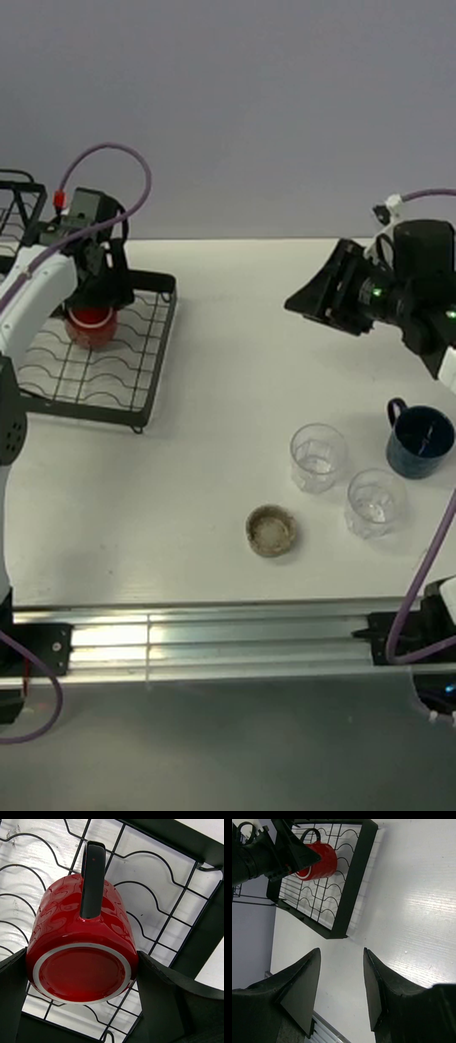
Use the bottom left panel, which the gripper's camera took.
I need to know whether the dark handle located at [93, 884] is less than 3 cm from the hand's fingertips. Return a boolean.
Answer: false
